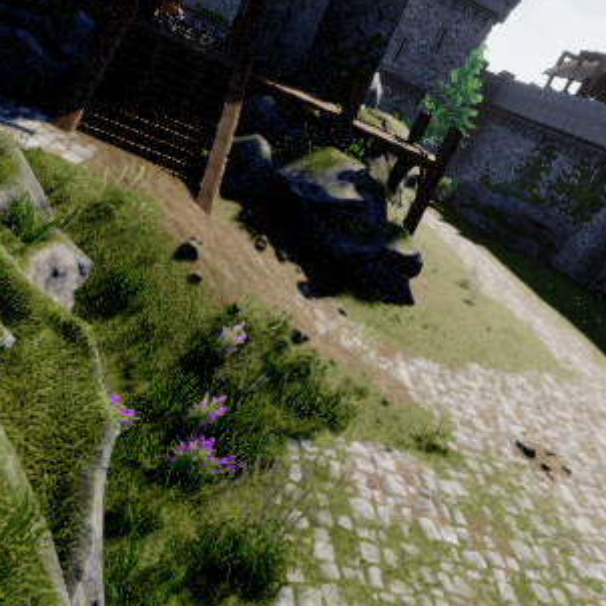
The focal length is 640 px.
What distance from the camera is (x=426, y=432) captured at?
12.0m

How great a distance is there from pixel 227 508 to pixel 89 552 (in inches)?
111

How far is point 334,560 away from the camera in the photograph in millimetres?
8010

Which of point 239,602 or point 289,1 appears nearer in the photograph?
point 239,602

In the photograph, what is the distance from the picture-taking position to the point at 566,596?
929 cm

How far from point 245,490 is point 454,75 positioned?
1719 inches

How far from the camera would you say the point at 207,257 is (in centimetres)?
1178

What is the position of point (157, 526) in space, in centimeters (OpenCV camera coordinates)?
(-161, 249, 736)

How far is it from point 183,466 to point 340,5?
1756 cm

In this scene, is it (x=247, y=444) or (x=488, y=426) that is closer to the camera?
(x=247, y=444)

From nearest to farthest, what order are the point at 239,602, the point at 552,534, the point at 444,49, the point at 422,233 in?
the point at 239,602, the point at 552,534, the point at 422,233, the point at 444,49

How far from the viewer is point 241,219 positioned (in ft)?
45.5

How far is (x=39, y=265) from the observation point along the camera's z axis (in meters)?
8.29

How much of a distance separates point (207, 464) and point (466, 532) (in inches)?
165

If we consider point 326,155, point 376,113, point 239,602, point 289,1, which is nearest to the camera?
point 239,602

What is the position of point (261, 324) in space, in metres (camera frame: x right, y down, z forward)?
(-0.73, 0.36, 11.79)

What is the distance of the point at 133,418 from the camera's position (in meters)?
8.39

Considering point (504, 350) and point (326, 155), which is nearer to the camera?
point (326, 155)

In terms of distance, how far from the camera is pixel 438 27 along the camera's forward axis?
51909 millimetres

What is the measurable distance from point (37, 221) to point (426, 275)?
51.9 feet

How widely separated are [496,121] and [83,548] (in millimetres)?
56568

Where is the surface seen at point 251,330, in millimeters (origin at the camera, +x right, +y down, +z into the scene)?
(-891, 461, 11469)

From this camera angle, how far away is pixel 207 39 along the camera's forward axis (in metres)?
28.4
